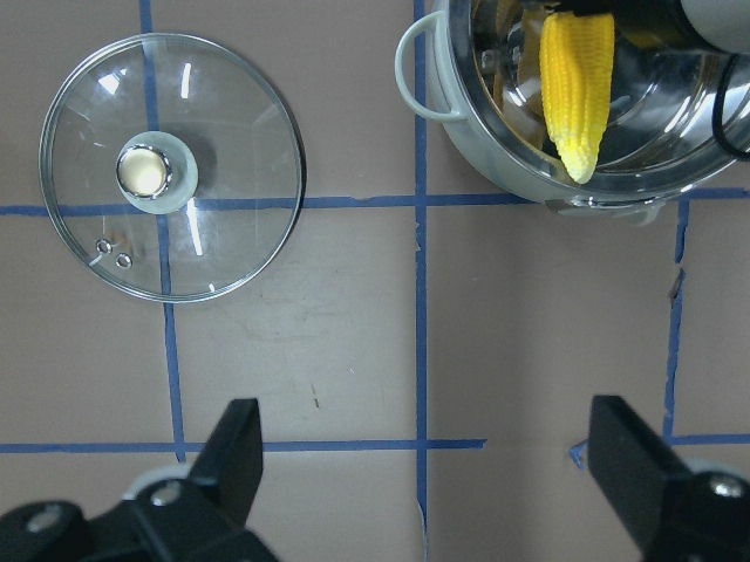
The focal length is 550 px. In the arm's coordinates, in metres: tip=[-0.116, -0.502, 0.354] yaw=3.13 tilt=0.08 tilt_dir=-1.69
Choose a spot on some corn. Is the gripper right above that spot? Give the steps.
Corn: pixel (577, 52)
Where the gripper would land: (403, 271)
Offset right in the image ≈ 0.105 m
Offset up in the image ≈ 0.151 m
Image right, in the arm's axes = (cos(yaw), sin(yaw)) = (cos(3.13), sin(3.13)) = (-1.000, 0.012)
Image up, in the arm's axes = (-sin(yaw), cos(yaw)) = (-0.012, -1.000)
Move = offset right × image right + offset up × image up = 0.105 × (-1.000, 0.012) + 0.151 × (-0.012, -1.000) = (-0.107, -0.150) m
New position = tip + move = (-0.116, -0.502) + (-0.107, -0.150) = (-0.223, -0.652) m
Length of the move = √((-0.107)² + (-0.150)²) = 0.184 m
Lined up (within 0.02 m)? 0.184 ≥ 0.02, so no
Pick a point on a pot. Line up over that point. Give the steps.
Pot: pixel (660, 151)
Where the gripper would land: (403, 271)
Offset right in the image ≈ 0.193 m
Offset up in the image ≈ 0.097 m
Image right, in the arm's axes = (cos(yaw), sin(yaw)) = (cos(3.13), sin(3.13)) = (-1.000, 0.012)
Image up, in the arm's axes = (-sin(yaw), cos(yaw)) = (-0.012, -1.000)
Move = offset right × image right + offset up × image up = 0.193 × (-1.000, 0.012) + 0.097 × (-0.012, -1.000) = (-0.194, -0.095) m
New position = tip + move = (-0.116, -0.502) + (-0.194, -0.095) = (-0.310, -0.597) m
Length of the move = √((-0.194)² + (-0.095)²) = 0.216 m
Already lined up (within 0.02 m)? 0.216 ≥ 0.02, so no
